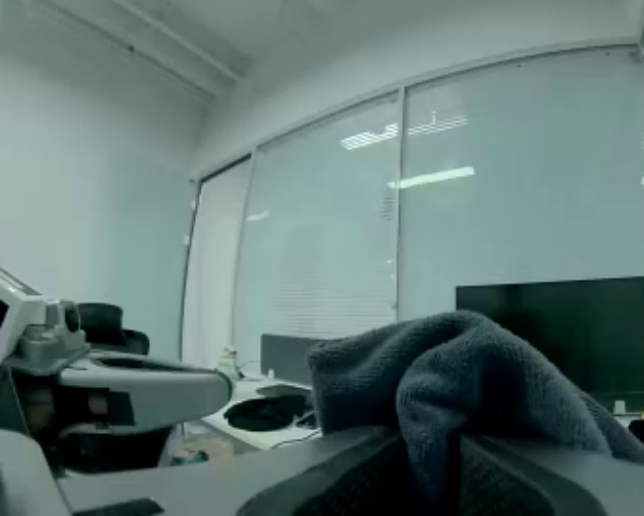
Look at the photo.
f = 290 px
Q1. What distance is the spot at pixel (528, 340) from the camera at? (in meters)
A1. 0.69 m.

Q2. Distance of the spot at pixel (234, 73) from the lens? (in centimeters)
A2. 312 cm.

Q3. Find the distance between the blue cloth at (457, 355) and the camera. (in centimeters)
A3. 8 cm.

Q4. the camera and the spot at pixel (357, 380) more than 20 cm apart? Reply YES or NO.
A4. NO.

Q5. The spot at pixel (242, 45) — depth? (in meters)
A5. 2.87 m.

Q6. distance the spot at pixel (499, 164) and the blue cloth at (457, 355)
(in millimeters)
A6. 1276 mm.

